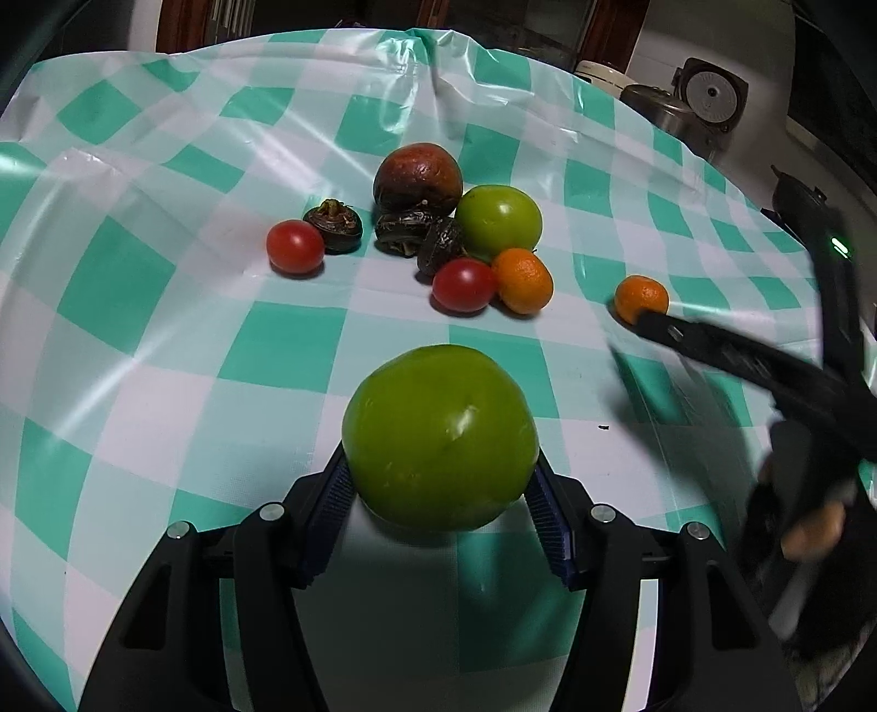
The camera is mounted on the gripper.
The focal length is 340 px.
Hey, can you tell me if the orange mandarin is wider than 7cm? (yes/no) no
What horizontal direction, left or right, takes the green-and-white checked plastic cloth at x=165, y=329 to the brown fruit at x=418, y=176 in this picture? right
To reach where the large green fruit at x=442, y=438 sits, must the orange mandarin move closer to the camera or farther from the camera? closer
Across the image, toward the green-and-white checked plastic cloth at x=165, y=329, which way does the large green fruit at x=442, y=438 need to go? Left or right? left
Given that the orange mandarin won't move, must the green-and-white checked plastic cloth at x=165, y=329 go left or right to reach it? right
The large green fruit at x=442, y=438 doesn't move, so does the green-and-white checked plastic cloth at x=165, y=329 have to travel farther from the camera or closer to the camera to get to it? closer
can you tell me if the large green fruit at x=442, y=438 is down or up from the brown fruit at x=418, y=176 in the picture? down
